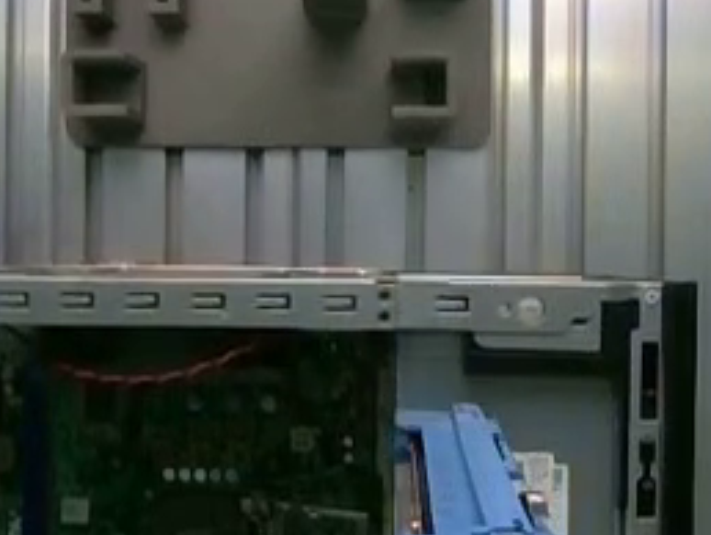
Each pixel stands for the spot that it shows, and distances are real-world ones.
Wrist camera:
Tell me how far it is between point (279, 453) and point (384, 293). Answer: It's about 7.1 in.
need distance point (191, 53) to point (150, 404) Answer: I get 6.7 in.
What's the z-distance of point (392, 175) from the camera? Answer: About 21.2 in from the camera.
